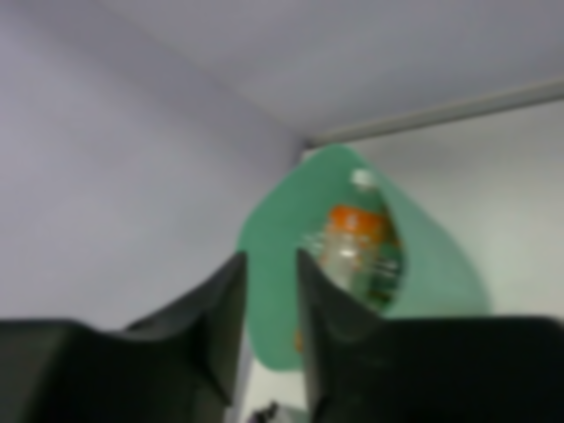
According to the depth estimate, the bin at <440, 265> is 35.6 centimeters from the camera.
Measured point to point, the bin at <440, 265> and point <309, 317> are 31.3 centimeters apart.
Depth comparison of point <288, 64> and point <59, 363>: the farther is point <288, 64>.
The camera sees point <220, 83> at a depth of 71.8 centimeters.
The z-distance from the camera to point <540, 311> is 40.7 centimeters.
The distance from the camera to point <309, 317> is 8.5 centimeters.
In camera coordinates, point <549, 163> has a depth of 45.3 centimeters.
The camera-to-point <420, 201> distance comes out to 57.1 centimeters.
